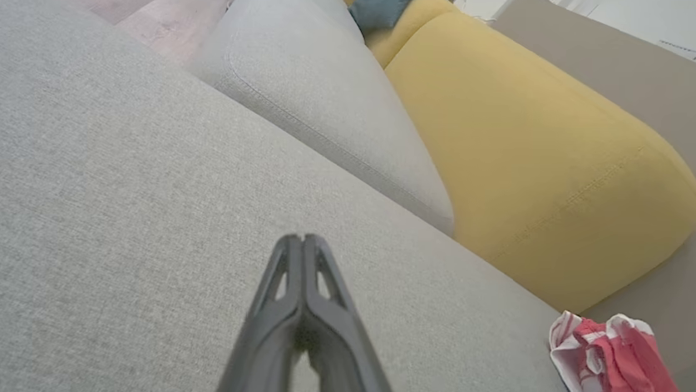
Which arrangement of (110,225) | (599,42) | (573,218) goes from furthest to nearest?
1. (599,42)
2. (573,218)
3. (110,225)

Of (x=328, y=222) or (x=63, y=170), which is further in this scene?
(x=328, y=222)

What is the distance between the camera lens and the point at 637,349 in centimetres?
41.4

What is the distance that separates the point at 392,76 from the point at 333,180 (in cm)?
122.9

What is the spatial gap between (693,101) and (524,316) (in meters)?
0.827

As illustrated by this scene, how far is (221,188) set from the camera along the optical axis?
11.47 inches

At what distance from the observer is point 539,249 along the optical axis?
2.573ft

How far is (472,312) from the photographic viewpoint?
423 mm

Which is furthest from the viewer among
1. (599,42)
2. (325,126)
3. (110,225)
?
(599,42)

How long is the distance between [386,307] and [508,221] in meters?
0.555

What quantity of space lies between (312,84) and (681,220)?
70.5 cm

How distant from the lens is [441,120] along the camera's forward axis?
3.817 feet

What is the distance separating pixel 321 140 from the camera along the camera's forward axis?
0.662 m

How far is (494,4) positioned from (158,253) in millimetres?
2065

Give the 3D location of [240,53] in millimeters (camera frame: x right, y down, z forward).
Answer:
(-176, -233, 658)

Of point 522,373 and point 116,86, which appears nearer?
point 116,86

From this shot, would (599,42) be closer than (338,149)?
No

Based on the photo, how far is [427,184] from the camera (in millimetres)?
806

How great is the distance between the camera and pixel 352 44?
1.328 metres

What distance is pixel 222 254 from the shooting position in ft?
0.807

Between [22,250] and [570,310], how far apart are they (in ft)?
3.182

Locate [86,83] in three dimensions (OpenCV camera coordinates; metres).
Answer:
(-0.191, -0.083, 0.280)

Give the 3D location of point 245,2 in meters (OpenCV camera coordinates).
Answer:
(-0.253, -0.479, 0.998)
